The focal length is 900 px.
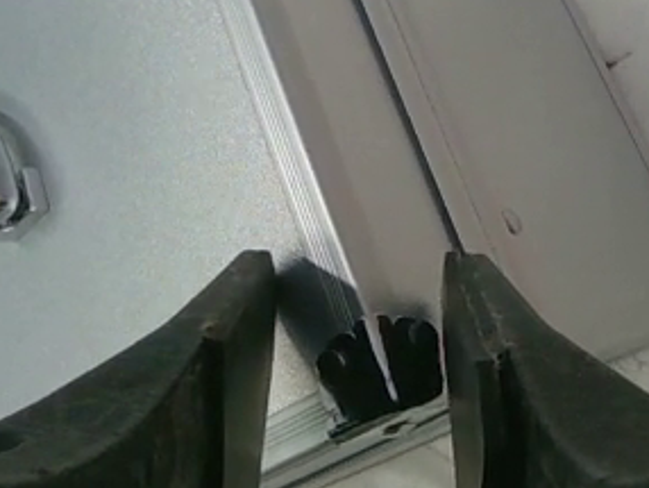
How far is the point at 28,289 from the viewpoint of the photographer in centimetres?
20.4

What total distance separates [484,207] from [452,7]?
0.057 metres

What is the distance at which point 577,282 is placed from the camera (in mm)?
198

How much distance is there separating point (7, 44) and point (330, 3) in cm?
8.3

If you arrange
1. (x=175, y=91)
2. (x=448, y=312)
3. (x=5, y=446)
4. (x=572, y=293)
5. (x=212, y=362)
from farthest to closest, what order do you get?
1. (x=572, y=293)
2. (x=175, y=91)
3. (x=448, y=312)
4. (x=212, y=362)
5. (x=5, y=446)

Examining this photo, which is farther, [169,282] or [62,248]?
[62,248]

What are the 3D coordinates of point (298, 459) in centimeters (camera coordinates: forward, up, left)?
(15.4, -3.6, 0.4)

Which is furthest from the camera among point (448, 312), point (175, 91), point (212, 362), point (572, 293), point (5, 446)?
point (572, 293)

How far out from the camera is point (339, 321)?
5.64 inches

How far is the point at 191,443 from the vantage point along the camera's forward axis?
93mm

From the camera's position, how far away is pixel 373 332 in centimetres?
14.0

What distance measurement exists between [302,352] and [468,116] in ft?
0.229

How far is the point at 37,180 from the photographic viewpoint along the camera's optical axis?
0.653ft

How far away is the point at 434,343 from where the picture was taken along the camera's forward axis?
0.147 meters

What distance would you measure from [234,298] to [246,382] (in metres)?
0.012

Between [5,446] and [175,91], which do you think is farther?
[175,91]

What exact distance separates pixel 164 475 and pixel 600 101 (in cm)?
20.7

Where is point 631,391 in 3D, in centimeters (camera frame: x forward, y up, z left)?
(8.7, -1.4, -3.0)

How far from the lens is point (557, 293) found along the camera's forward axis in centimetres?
18.8

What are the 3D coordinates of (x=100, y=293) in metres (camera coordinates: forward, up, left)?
(0.187, -0.010, 0.045)

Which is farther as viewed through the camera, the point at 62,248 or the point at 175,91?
the point at 62,248

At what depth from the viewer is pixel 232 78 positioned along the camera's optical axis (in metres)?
0.158

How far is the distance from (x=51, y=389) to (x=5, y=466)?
13.9 centimetres
